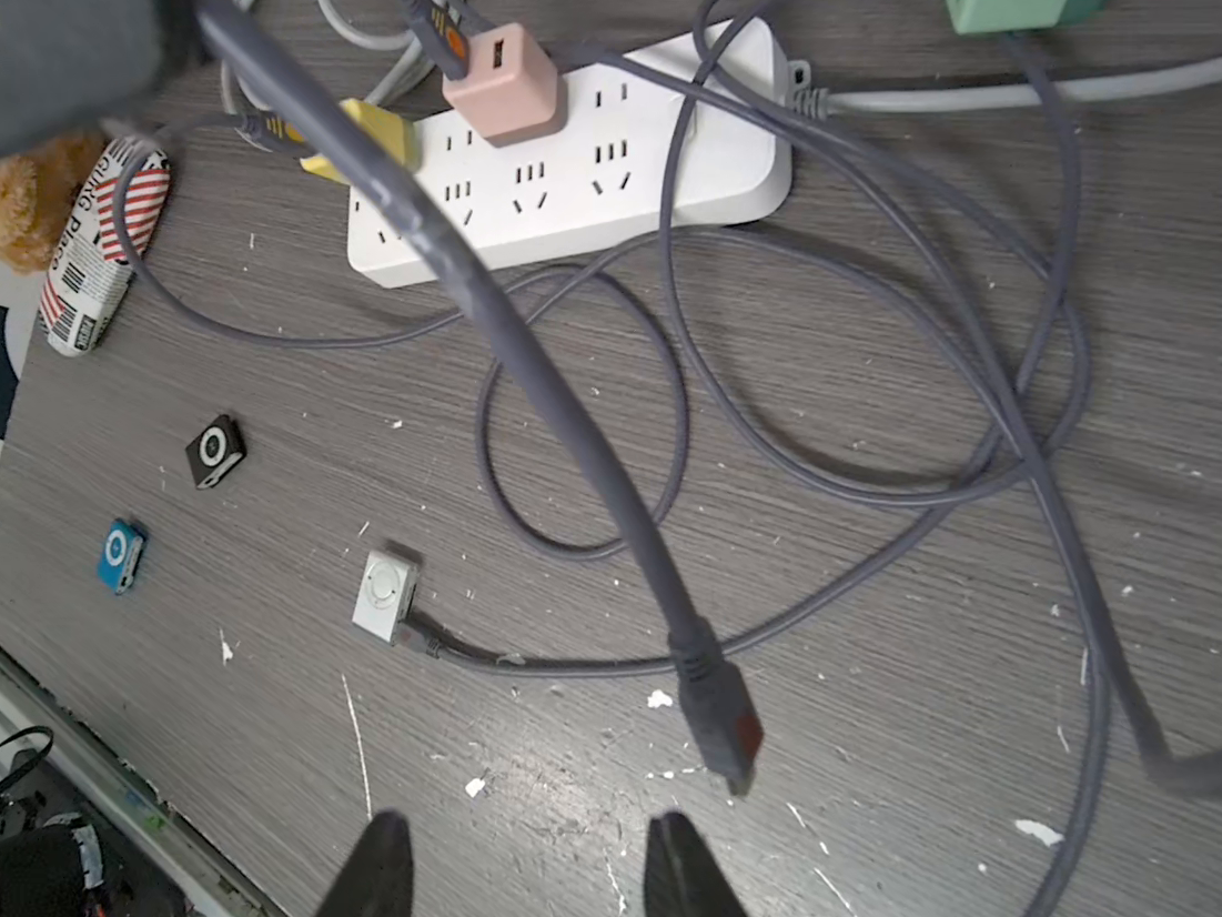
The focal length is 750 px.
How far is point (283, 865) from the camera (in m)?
0.415
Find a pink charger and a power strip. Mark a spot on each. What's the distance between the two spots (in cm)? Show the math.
Pink charger: at (508, 97), depth ≈ 32.2 cm
Power strip: at (561, 194), depth ≈ 34.4 cm
Offset in the image plane ≈ 4.1 cm
Depth offset = 34.4 - 32.2 = 2.2 cm
Straight-line distance = sqrt(offset in the image plane^2 + depth offset^2) = sqrt(4.1^2 + 2.2^2) = 4.7 cm
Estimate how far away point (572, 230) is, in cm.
34.1
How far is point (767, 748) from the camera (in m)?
0.298
